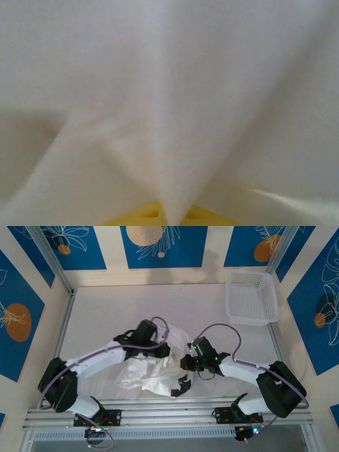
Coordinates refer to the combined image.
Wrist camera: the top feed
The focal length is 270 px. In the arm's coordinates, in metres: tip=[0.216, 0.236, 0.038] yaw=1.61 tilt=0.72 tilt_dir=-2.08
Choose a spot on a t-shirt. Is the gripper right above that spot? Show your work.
T-shirt: pixel (171, 55)
Spot straight below the gripper: (203, 196)
Offset right in the picture: about -0.017 m
Offset up in the picture: about 0.057 m
Picture right, in the arm's axes = (cos(yaw), sin(yaw)) = (cos(1.61), sin(1.61)) = (-0.039, 0.999)
Picture up, in the arm's axes = (-sin(yaw), cos(yaw)) = (-0.999, -0.039)
Move = offset right * picture right + offset up * picture up = -0.017 * (-0.039, 0.999) + 0.057 * (-0.999, -0.039) = (-0.056, -0.019) m
Goal = tip + move = (0.216, 0.236) + (-0.056, -0.019) = (0.160, 0.217) m
Length of the move = sqrt((-0.056)^2 + (-0.019)^2) = 0.059 m
Lined up (within 0.02 m)? 0.059 >= 0.02, so no
